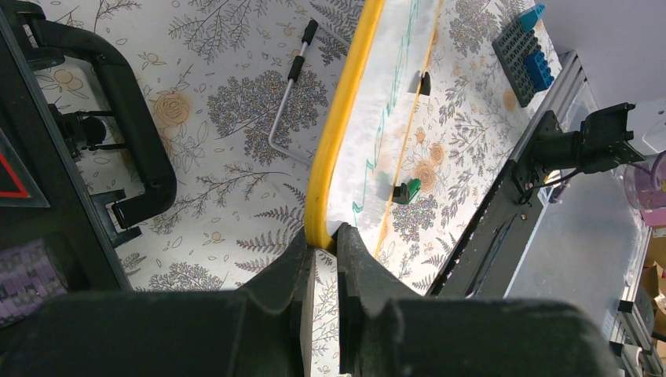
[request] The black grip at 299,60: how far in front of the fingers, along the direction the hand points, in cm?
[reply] Roughly 24.6 centimeters.
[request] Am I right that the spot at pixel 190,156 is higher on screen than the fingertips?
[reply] Yes.
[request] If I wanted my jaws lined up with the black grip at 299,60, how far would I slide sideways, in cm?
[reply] About 3.4 centimeters to the left.
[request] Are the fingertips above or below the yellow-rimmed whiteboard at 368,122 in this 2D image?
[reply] In the 2D image, the fingertips are below the yellow-rimmed whiteboard at 368,122.
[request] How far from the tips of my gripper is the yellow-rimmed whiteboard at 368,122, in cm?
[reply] 5.8 centimeters away.
